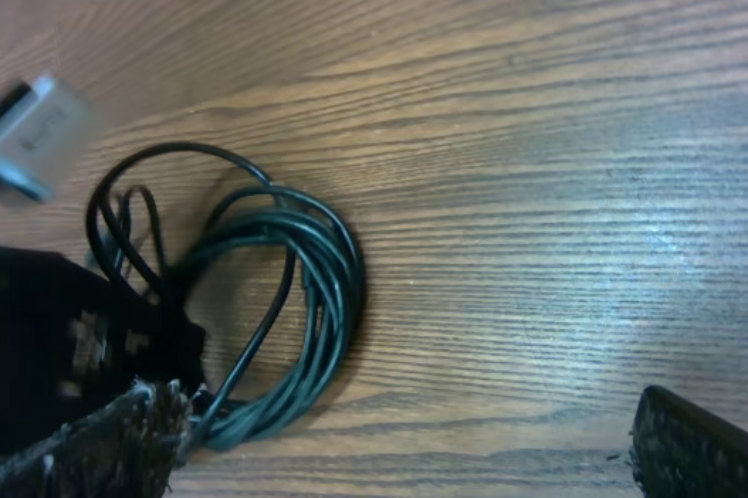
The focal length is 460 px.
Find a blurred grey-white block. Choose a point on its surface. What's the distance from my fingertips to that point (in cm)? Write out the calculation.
Where the fingertips would meet: pixel (412, 409), depth ≈ 9.5 cm
Blurred grey-white block: pixel (27, 135), depth ≈ 15.6 cm
Forward = object depth - fingertip depth = 15.6 - 9.5 = 6.1 cm
Right of the fingertips ≈ -13.2 cm
Down from the fingertips ≈ -7.1 cm
Distance = √(forward² + right² + down²) = √(6.1² + (-13.2)² + (-7.1)²) = 16.2 cm
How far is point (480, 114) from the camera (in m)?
0.203
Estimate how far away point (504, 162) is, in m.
0.193
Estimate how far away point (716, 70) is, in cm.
16.4
